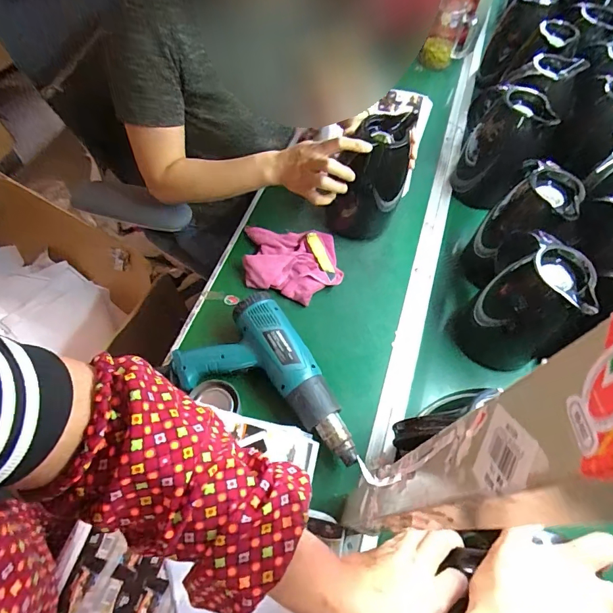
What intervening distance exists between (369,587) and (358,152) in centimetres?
54.0

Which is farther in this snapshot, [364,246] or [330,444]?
[364,246]

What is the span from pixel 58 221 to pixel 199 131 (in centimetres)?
67.8

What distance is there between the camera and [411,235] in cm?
80.0

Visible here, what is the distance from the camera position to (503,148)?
2.505 ft

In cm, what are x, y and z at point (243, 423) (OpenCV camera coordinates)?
(-8.4, 15.5, 54.1)

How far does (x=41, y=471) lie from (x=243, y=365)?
36.7cm

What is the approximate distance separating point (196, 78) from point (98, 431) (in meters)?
0.589

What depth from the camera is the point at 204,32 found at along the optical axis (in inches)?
21.20

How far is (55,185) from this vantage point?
5.608 feet

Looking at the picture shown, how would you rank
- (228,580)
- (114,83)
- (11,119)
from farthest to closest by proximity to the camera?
1. (11,119)
2. (114,83)
3. (228,580)

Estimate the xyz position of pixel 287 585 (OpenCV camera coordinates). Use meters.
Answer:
(-0.014, 0.204, 0.298)

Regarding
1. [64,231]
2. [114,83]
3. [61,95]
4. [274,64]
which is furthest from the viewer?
[64,231]

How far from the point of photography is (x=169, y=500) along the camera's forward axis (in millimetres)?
271

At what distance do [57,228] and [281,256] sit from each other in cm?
85.6

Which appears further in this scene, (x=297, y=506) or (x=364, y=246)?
(x=364, y=246)

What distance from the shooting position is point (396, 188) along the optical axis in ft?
2.352

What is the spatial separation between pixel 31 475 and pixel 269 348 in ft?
1.197

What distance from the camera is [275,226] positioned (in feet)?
2.850

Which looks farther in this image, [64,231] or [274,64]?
[64,231]

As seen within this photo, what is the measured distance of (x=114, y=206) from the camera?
0.792 metres

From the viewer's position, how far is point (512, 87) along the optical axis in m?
0.717

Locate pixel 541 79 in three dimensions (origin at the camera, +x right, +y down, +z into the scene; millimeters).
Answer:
(440, -424, 761)
